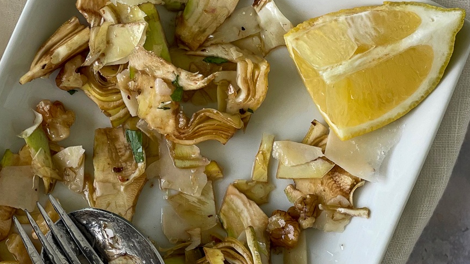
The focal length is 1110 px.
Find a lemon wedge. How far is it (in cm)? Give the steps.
Location: (372, 61)
Opposite edges: (305, 83), (464, 20)
Apparent size = √((464 - 305)² + (83 - 20)²) = 171 px
Actual size ≈ 5.9 cm
Distance from the camera = focal length · actual size / apparent size = 1110 · 5.9 / 171 = 38.3 cm
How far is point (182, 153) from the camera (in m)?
0.40
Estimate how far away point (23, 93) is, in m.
0.40
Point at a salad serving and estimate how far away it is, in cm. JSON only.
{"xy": [211, 262], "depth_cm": 39.6}
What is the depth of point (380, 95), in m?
0.38
